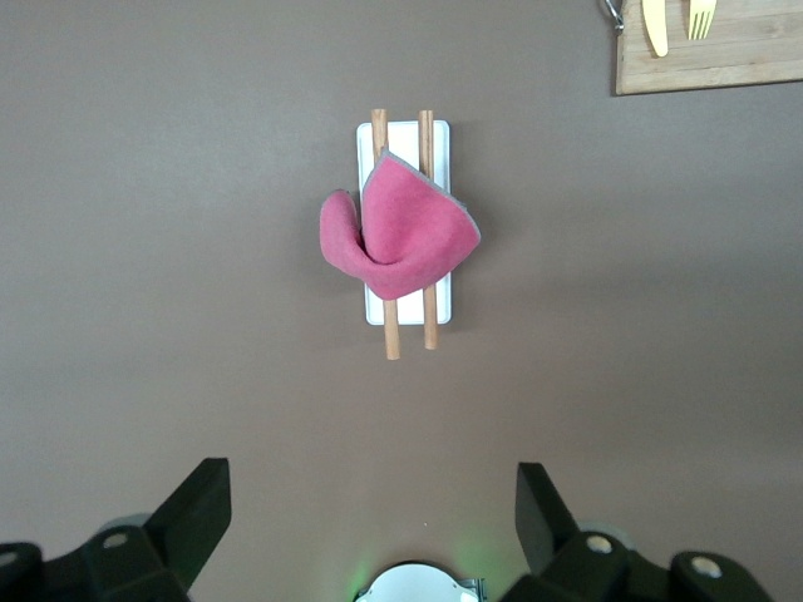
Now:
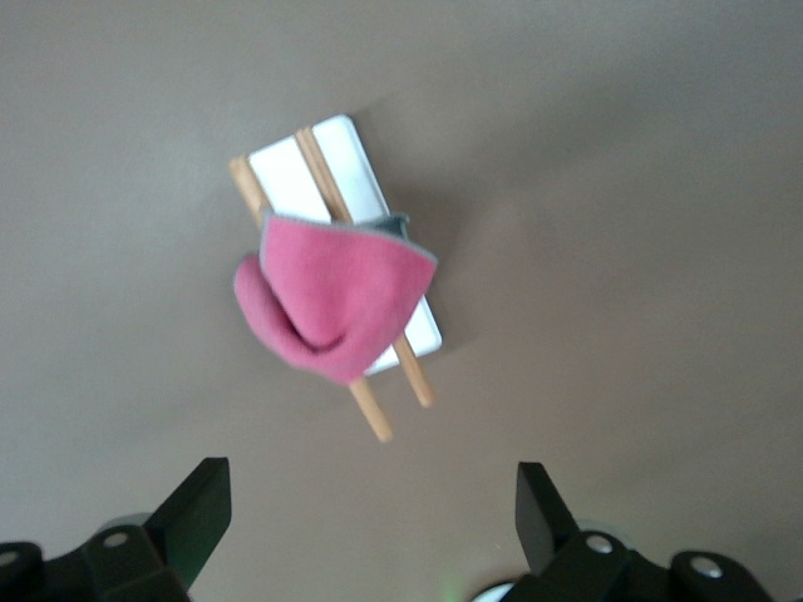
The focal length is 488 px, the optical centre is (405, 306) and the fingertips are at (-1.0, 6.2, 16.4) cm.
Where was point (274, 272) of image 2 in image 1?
[369, 197]
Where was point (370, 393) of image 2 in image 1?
[396, 319]
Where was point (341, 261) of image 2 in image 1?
[420, 206]
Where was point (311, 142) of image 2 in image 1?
[430, 121]
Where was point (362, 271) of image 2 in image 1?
[431, 220]
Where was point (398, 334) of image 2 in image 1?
[436, 278]
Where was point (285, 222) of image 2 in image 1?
[397, 161]
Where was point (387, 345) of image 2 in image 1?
[426, 282]
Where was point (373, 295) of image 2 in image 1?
[432, 238]
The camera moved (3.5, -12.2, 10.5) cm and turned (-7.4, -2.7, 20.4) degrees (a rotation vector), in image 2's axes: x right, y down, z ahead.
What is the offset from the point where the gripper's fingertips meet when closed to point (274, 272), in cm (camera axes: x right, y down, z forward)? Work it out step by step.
Match in image 1: (369, 197)
Lens distortion: small
Without the rotation = (369, 197) rotated by (7.4, 2.7, -20.4) degrees = (343, 147)
Parallax in y = 147 − 272 = -125 px
Pixels from centre = 147 − 306 = -159 px
Depth = (focal length × move down − pixels from centre × move ahead) / parallax = (488 × (-12.2) − (-159) × 10.5) / (-125) = (-5953.6 − (-1669.5)) / (-125) = -4284.1 / (-125) = 34.3 cm
Right of the camera = (x − centre x) × depth / focal length = (274 − 405) × 34.3 / 488 = -9.2 cm
Down from the camera = (y − centre y) × depth / focal length = (272 − 306) × 34.3 / 488 = -2.4 cm
From the fingertips = (right, down, depth) − fingertips = (-9.2, -2.4, 34.3) − (-1.0, 6.2, 16.4) = (-8.2, -8.6, 17.9) cm
Between the fingers? no
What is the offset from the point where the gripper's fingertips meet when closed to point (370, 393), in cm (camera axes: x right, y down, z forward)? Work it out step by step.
Match in image 1: (396, 319)
Lens distortion: small
Without the rotation = (396, 319) rotated by (7.4, 2.7, -20.4) degrees = (413, 255)
Parallax in y = 255 − 393 = -138 px
Pixels from centre = 255 − 306 = -51 px
Depth = (focal length × move down − pixels from centre × move ahead) / parallax = (488 × (-12.2) − (-51) × 10.5) / (-138) = (-5953.6 − (-535.5)) / (-138) = -5418.1 / (-138) = 39.3 cm
Right of the camera = (x − centre x) × depth / focal length = (370 − 405) × 39.3 / 488 = -2.8 cm
Down from the camera = (y − centre y) × depth / focal length = (393 − 306) × 39.3 / 488 = 7.0 cm
From the fingertips = (right, down, depth) − fingertips = (-2.8, 7.0, 39.3) − (-1.0, 6.2, 16.4) = (-1.8, 0.8, 22.9) cm
Between the fingers? no
